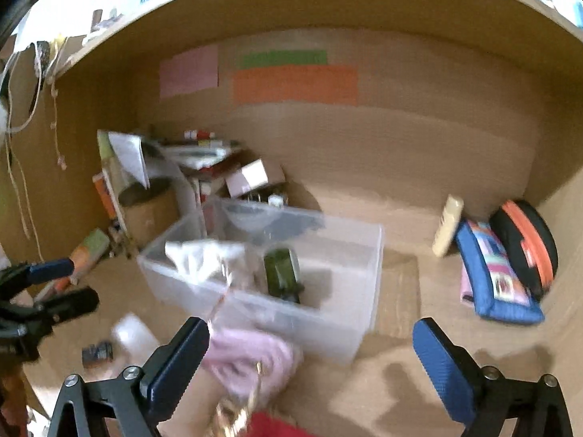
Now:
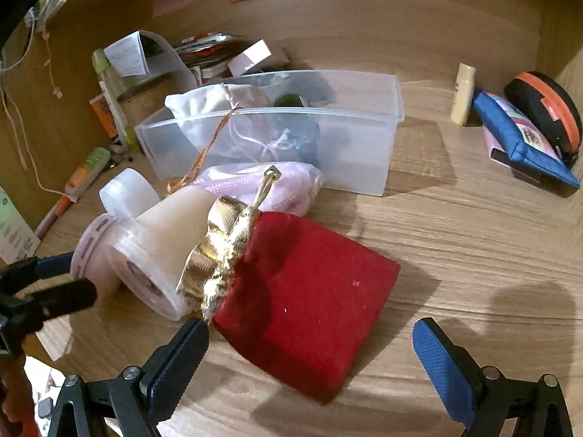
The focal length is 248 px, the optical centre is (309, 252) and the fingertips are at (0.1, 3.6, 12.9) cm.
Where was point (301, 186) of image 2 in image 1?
[283, 374]
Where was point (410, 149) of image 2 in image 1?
[386, 301]
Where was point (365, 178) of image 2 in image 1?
[339, 344]
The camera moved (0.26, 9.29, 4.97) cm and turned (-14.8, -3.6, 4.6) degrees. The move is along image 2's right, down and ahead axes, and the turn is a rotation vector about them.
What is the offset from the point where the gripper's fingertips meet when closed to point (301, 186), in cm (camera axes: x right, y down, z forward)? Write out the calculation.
In image 1: (283, 374)
Lens distortion: too large to triangulate
Estimated depth ≈ 16.0 cm
Right of the camera = (x − centre x) × depth ÷ focal length = (301 − 309) × 16.0 ÷ 248 = -0.5 cm
Down from the camera = (y − centre y) × depth ÷ focal length = (186 − 252) × 16.0 ÷ 248 = -4.3 cm
Offset = (right, down, depth) − fingertips = (-0.5, -4.3, 16.0) − (0.1, 3.6, 12.9) = (-0.6, -7.9, 3.1) cm
If I closed now, would that point be between the fingertips? no
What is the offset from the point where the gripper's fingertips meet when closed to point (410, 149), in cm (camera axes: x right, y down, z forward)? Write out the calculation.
In image 1: (386, 301)
Lens distortion: too large to triangulate
Estimated depth ≈ 24.7 cm
Right of the camera ≈ 11.4 cm
Down from the camera ≈ -11.6 cm
Offset = (right, down, depth) − fingertips = (11.4, -11.6, 24.7) − (0.1, 3.6, 12.9) = (11.3, -15.2, 11.8) cm
If I closed now, would that point be between the fingertips? no
